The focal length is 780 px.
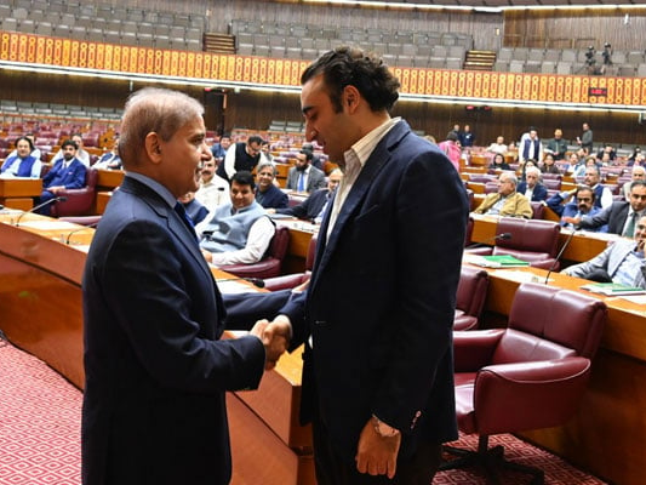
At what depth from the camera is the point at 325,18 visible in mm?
24800

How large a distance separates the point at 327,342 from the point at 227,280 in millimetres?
1720

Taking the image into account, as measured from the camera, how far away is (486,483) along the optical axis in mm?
2955

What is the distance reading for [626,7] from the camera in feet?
74.2

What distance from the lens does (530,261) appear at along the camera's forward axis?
17.2ft

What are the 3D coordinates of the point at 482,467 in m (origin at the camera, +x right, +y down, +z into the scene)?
(0.61, 0.86, 2.95)

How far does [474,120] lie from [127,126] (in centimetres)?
2212

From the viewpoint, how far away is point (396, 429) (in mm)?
1389

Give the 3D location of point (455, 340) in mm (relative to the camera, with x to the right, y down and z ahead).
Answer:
(517, 382, 3031)

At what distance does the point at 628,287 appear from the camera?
3.47 metres

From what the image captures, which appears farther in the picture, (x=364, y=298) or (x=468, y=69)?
(x=468, y=69)

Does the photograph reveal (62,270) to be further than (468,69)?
No

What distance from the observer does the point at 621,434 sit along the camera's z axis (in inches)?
117

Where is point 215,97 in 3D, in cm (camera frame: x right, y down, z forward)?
(-318, -427, 2297)

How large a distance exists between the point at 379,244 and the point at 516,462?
2.11 m

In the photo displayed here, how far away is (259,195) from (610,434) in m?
4.16

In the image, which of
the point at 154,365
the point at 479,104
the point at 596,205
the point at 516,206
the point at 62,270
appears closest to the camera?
the point at 154,365

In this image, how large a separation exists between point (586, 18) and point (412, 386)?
24270 mm

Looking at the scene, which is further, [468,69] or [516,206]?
[468,69]

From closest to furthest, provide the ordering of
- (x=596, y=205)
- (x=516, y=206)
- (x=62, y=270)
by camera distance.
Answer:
1. (x=62, y=270)
2. (x=516, y=206)
3. (x=596, y=205)

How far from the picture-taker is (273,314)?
1.82m

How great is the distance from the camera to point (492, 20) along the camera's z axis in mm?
24571

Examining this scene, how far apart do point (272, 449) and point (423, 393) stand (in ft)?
3.35
